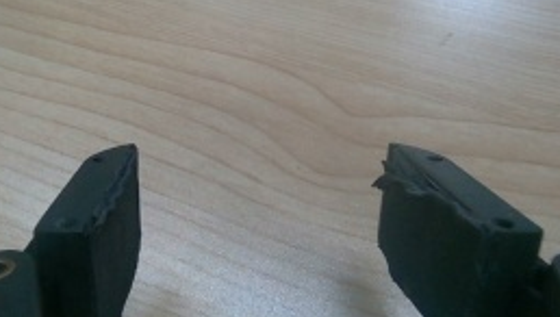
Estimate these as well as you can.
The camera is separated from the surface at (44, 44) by 17.0 cm.
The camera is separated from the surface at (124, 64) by 16.5 cm.
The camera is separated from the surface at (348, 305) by 12.0 cm.
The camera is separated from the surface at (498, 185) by 14.3 cm.
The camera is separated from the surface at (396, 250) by 9.5 cm.
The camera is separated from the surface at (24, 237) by 12.4 cm.
